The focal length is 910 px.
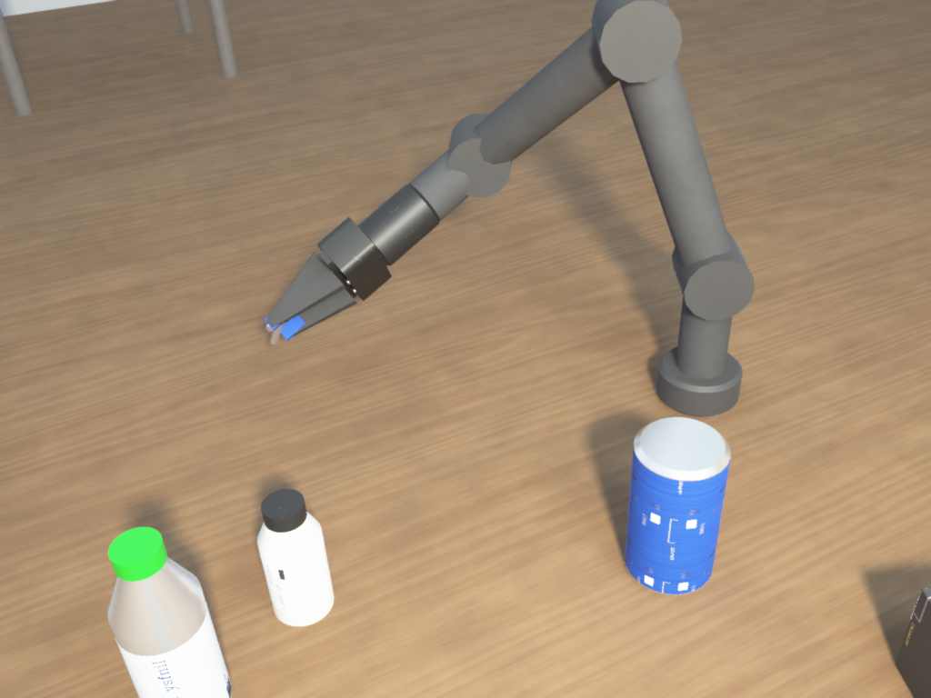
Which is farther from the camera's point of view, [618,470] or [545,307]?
[545,307]

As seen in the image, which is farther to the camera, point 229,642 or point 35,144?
point 35,144

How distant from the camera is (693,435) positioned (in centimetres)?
63.5

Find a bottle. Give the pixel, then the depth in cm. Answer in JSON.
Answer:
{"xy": [294, 560], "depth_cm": 62.7}

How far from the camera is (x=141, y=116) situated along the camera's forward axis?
5.248 ft

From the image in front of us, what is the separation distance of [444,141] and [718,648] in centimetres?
99.4

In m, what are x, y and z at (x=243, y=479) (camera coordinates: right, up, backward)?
(-0.196, -0.115, -0.800)

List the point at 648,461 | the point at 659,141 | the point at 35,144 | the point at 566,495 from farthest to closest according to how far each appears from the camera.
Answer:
1. the point at 35,144
2. the point at 566,495
3. the point at 659,141
4. the point at 648,461

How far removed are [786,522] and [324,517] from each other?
0.38 metres

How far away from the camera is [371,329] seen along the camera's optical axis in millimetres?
993

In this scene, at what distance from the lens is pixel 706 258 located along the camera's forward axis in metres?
0.76

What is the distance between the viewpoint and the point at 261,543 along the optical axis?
2.075 ft

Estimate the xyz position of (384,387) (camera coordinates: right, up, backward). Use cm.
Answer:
(-8.1, -3.9, -90.3)

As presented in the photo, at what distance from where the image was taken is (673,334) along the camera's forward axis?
0.96 m

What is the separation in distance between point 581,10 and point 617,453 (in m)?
1.53

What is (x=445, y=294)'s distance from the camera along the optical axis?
41.21 inches

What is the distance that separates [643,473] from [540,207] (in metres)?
0.66

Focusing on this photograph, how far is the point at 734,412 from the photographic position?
847 mm
